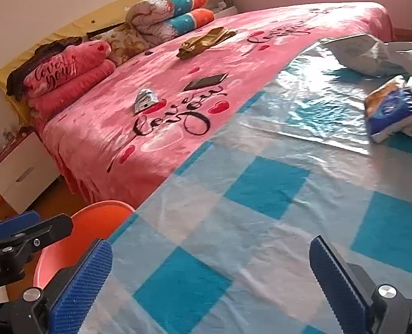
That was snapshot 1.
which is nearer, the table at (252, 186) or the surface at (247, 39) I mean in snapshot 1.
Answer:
table at (252, 186)
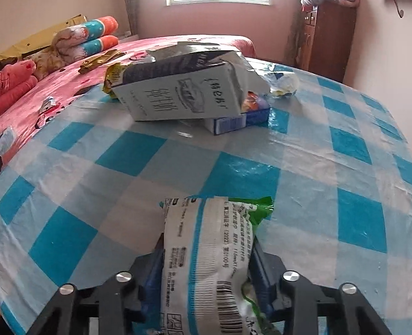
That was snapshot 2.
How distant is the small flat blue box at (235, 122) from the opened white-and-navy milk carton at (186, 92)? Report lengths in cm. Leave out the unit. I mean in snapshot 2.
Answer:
6.1
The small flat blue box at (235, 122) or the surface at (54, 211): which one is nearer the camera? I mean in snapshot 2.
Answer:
surface at (54, 211)
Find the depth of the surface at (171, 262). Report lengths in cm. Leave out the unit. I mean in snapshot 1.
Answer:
18.4
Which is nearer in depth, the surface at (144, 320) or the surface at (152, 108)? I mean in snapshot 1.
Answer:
surface at (144, 320)
